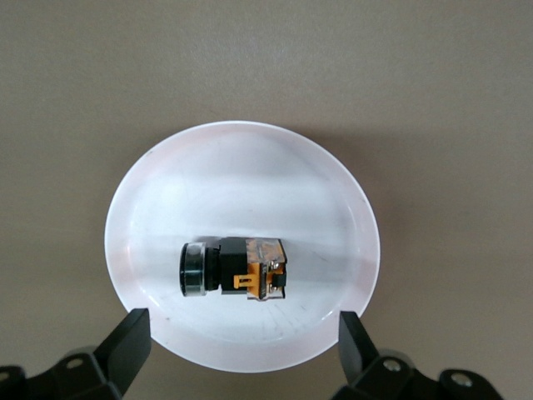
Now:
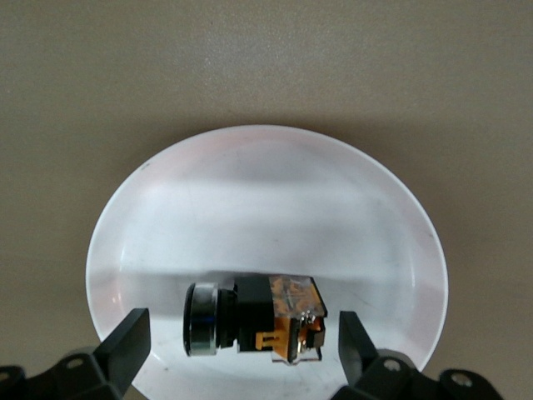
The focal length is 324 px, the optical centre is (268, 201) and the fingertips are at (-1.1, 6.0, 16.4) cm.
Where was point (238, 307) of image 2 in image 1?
[220, 258]
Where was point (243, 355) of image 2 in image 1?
[225, 296]
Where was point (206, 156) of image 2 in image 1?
[194, 145]
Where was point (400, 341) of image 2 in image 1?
[350, 288]
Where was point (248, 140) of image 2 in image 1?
[226, 132]
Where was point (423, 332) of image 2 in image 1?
[365, 280]
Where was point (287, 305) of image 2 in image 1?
[258, 256]
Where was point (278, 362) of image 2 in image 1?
[252, 299]
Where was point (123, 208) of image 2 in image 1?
[132, 188]
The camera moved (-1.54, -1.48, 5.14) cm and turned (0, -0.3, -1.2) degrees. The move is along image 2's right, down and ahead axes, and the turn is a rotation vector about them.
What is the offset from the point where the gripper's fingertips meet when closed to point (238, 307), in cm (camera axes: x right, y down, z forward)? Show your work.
Same point in image 1: (220, 258)
Lens distortion: small
With the camera's turn undone = (220, 258) rotated by (0, 0.3, 1.2) degrees = (221, 257)
Shift in y = 257 - 307 = -50 px
Pixels from centre = 257 - 201 = 56 px
Depth = (focal length * move down - pixels from centre * move ahead) / shift = (324 * (-1.48) - 56 * 5.14) / (-50) = (-479.52 - 287.84) / (-50) = -767.36 / (-50) = 15.3 cm
Right of the camera = (x - centre x) * depth / focal length = (238 - 268) * 15.3 / 324 = -1.4 cm
Down from the camera = (y - centre y) * depth / focal length = (307 - 201) * 15.3 / 324 = 5.0 cm
From the fingertips = (right, down, depth) - fingertips = (-1.4, 5.0, 15.3) - (-1.1, 6.0, 16.4) = (-0.3, -1.0, -1.1) cm
Between the fingers? yes
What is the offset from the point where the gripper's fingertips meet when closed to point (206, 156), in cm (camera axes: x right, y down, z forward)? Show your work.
Same point in image 1: (194, 145)
Lens distortion: small, but the point shifts too little to triangulate reliably
Depth: about 16.0 cm
Right of the camera = (x - centre x) * depth / focal length = (206 - 268) * 16.0 / 324 = -3.1 cm
Down from the camera = (y - centre y) * depth / focal length = (156 - 201) * 16.0 / 324 = -2.2 cm
From the fingertips = (right, down, depth) - fingertips = (-3.1, -2.2, 16.0) - (-1.1, 6.0, 16.4) = (-2.0, -8.2, -0.4) cm
Between the fingers? no
